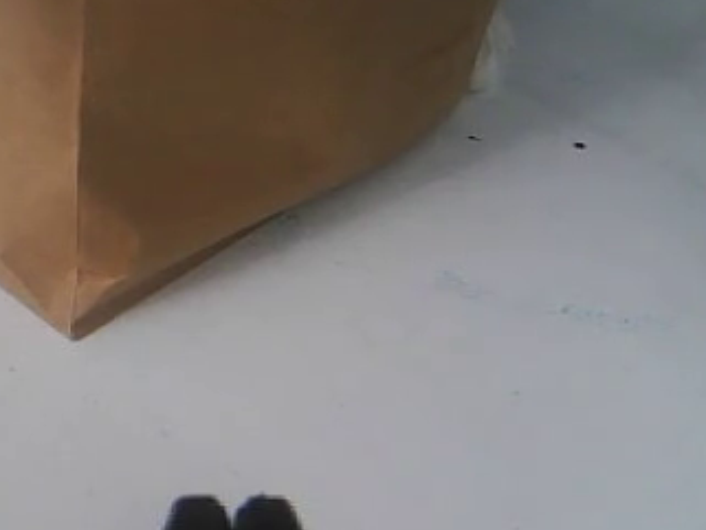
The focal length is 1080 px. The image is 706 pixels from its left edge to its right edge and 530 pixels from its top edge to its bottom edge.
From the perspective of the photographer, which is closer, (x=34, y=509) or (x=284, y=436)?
(x=34, y=509)

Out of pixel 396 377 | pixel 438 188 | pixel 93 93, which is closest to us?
pixel 93 93

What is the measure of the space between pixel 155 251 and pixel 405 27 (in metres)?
0.109

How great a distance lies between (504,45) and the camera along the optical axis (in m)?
0.499

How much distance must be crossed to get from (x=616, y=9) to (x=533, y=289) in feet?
0.760

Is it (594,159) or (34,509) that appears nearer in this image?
(34,509)

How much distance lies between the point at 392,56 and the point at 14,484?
17.9 cm

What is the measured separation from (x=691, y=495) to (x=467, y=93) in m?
0.207

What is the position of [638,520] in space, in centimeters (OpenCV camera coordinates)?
(7.8, 7.0, 31.1)

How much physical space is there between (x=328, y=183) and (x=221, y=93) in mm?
82

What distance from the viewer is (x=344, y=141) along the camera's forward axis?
14.21 inches

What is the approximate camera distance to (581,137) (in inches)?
18.07

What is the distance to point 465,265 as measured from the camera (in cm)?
38.0

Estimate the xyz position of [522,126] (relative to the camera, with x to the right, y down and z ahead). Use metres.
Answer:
(0.068, -0.057, 0.458)

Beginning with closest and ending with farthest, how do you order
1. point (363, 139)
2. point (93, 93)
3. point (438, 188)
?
point (93, 93) < point (363, 139) < point (438, 188)

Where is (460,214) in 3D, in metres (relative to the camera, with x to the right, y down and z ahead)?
(0.039, -0.018, 0.402)

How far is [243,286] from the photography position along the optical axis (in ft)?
1.129

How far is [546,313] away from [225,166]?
0.404ft

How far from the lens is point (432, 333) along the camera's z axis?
1.144 feet

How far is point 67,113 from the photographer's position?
25.8 centimetres

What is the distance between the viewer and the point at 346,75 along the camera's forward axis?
1.109 ft

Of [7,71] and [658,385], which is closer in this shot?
[7,71]

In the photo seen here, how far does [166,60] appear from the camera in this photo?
0.269 m
